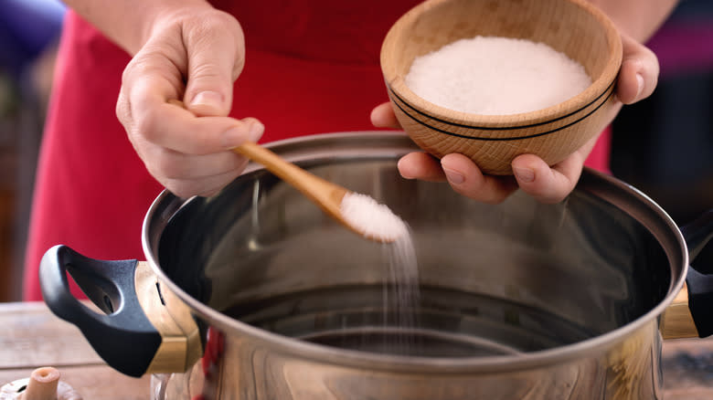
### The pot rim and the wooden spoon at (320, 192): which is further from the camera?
The wooden spoon

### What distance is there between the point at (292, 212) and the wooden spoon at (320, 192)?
7.1 cm

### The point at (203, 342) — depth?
43.8 cm

